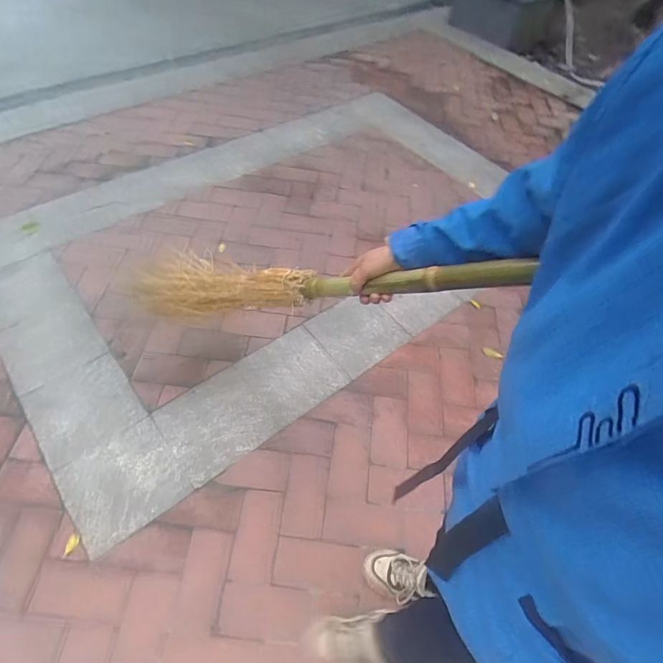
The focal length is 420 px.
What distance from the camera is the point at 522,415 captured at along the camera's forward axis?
30.1 centimetres

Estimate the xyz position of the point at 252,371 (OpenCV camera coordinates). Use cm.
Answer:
(-27.5, 13.8, 144.7)

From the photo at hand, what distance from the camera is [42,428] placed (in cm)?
129.5

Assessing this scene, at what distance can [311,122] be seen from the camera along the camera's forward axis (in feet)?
7.938

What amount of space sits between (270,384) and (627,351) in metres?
1.281

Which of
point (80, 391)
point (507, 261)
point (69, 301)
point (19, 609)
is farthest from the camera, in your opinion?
point (69, 301)

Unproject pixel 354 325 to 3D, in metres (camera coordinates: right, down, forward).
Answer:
(0.086, -0.023, 1.580)

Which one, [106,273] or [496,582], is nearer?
[496,582]

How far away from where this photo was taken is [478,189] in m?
2.316

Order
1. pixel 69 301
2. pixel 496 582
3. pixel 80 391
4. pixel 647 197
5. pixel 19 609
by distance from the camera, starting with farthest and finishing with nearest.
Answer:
pixel 69 301 → pixel 80 391 → pixel 19 609 → pixel 496 582 → pixel 647 197

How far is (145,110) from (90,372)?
1.705 metres

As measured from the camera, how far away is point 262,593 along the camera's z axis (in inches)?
42.81

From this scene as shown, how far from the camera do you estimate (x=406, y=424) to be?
4.465 ft

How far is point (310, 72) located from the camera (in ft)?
8.336

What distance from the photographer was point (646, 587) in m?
0.204

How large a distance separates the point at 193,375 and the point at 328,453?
0.571m

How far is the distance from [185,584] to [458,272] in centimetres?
108.2

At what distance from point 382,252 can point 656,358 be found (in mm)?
437

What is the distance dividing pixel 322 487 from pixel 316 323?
0.588 meters

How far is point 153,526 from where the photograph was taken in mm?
1162

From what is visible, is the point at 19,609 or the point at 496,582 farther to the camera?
the point at 19,609

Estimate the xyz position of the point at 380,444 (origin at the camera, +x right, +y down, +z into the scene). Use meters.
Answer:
(0.155, 0.357, 1.318)

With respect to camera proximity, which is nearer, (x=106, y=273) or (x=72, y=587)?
(x=72, y=587)
